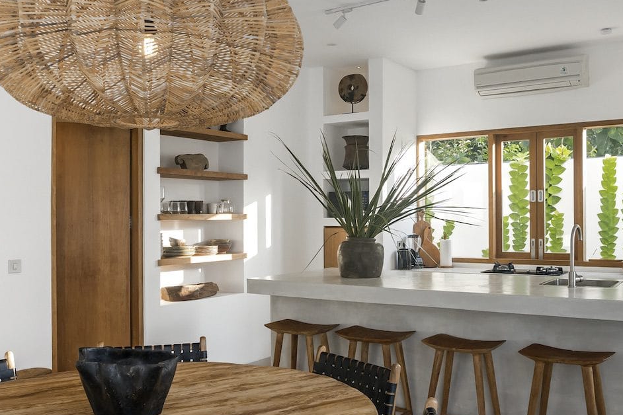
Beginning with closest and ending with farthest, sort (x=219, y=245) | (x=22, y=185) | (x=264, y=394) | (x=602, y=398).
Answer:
1. (x=264, y=394)
2. (x=602, y=398)
3. (x=22, y=185)
4. (x=219, y=245)

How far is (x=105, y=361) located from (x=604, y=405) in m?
2.47

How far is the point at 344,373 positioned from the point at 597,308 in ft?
4.31

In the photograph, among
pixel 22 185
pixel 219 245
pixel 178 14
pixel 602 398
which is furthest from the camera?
pixel 219 245

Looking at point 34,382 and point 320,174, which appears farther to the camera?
point 320,174

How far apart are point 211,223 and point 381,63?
6.83ft

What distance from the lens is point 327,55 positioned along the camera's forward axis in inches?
237

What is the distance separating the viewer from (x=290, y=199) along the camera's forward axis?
21.2 ft

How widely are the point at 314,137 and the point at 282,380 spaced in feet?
15.1

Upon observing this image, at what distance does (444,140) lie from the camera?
21.5 feet

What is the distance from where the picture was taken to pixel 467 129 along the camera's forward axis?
251 inches

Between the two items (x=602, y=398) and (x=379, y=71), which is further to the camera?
(x=379, y=71)

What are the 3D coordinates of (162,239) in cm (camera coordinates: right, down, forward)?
(-120, 26, 547)

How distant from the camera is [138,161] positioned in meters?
4.90

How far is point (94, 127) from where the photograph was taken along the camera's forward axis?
15.7 feet

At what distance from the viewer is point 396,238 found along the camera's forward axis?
20.5ft

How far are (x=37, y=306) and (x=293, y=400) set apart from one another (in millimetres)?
2546

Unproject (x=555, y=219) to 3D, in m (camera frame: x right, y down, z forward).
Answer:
(2.15, 0.11, 5.95)

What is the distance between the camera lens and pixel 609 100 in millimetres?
5646

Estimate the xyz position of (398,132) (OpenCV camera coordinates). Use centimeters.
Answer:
(80, -69, 628)

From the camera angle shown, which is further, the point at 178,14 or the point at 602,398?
the point at 602,398

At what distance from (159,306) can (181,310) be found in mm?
244

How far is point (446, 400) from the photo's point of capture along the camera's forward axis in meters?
3.71
